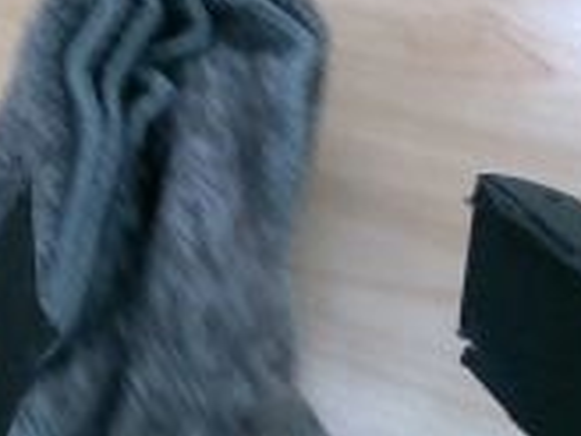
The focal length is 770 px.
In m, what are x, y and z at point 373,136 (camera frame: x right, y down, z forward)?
(0.020, -0.021, 0.198)

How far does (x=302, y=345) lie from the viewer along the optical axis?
170 millimetres

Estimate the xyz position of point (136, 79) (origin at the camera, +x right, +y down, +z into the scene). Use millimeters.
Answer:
(-36, -32, 175)

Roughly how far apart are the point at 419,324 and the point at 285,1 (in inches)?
3.23

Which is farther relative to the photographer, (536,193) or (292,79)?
(292,79)

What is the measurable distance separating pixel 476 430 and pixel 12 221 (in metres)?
0.108

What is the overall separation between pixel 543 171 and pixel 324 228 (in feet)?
0.175

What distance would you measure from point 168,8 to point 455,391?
0.351ft

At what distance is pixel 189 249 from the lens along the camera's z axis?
0.155m

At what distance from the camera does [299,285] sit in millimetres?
178

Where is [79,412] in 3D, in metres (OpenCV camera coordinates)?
(-0.042, 0.039, 0.151)

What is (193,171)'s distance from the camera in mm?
163

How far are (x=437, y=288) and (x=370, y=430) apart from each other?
0.035m

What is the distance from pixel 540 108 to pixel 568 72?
0.014 metres

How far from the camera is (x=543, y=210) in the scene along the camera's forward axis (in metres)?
0.091

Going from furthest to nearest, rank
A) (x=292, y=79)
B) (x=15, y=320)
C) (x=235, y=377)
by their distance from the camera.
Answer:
(x=292, y=79), (x=235, y=377), (x=15, y=320)

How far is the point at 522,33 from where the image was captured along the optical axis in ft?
0.698

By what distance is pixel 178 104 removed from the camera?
0.173 metres

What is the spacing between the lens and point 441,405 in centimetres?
16.2

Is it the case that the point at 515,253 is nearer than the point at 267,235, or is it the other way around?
the point at 515,253

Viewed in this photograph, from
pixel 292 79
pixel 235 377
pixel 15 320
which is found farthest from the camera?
pixel 292 79

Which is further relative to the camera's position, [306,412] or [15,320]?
[306,412]

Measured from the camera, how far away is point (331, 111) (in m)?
0.203
